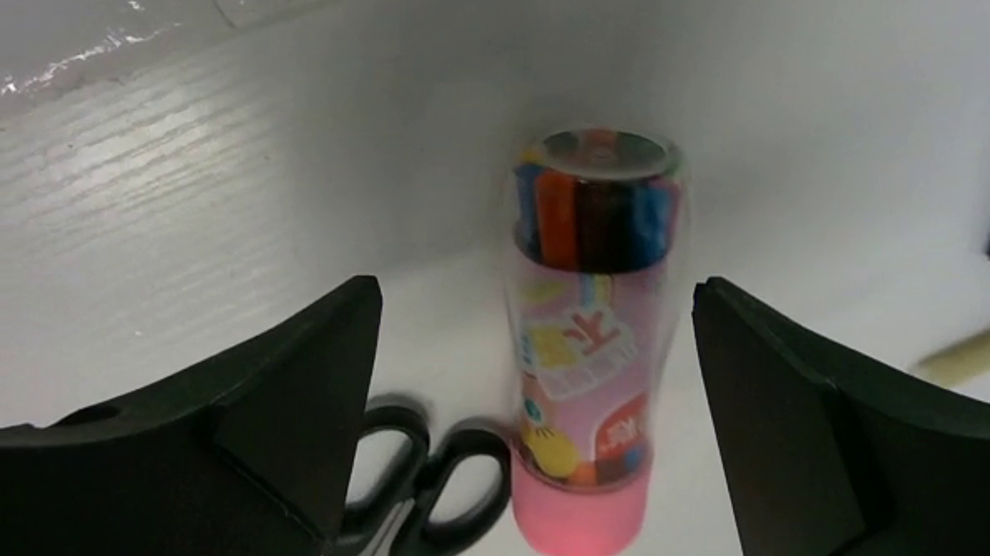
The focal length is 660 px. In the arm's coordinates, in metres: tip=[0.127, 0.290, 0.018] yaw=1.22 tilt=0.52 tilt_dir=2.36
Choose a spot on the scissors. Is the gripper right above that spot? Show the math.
Scissors: at (388, 535)
Going straight down, the gripper lands at: (529, 281)
Offset right in the image ≈ -0.042 m
Offset up in the image ≈ -0.106 m
Image right, in the arm's axes = (cos(yaw), sin(yaw)) = (cos(1.22), sin(1.22)) = (0.344, 0.939)
Image up, in the arm's axes = (-sin(yaw), cos(yaw)) = (-0.939, 0.344)
Move = offset right × image right + offset up × image up = -0.042 × (0.344, 0.939) + (-0.106) × (-0.939, 0.344) = (0.085, -0.076) m
New position = tip + move = (0.127, 0.290) + (0.085, -0.076) = (0.212, 0.214) m
Length of the move = √(0.085² + (-0.076)²) = 0.114 m
Lined up (within 0.02 m)? 0.114 ≥ 0.02, so no
